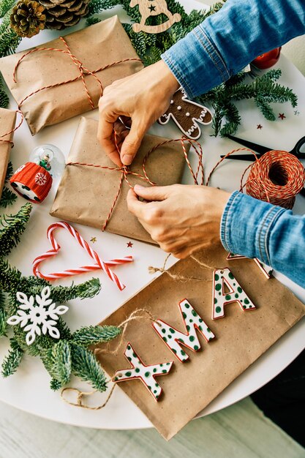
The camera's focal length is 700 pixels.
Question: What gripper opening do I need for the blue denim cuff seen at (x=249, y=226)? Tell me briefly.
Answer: The blue denim cuff seen at (x=249, y=226) is approximately 3.9 in in width.

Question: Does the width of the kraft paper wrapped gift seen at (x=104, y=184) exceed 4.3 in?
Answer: yes

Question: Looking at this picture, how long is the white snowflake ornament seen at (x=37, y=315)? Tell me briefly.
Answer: The overall length of the white snowflake ornament seen at (x=37, y=315) works out to 3.8 in.

